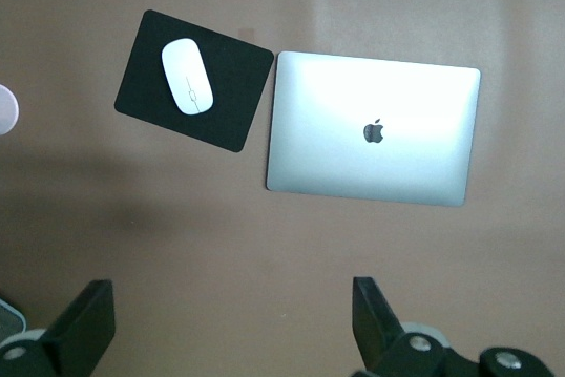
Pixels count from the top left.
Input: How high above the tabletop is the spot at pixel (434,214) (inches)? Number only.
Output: 0.0
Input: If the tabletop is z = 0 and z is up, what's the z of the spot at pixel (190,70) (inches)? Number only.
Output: 0.8
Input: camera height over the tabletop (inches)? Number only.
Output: 24.3
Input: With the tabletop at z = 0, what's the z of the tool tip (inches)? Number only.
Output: 18.1
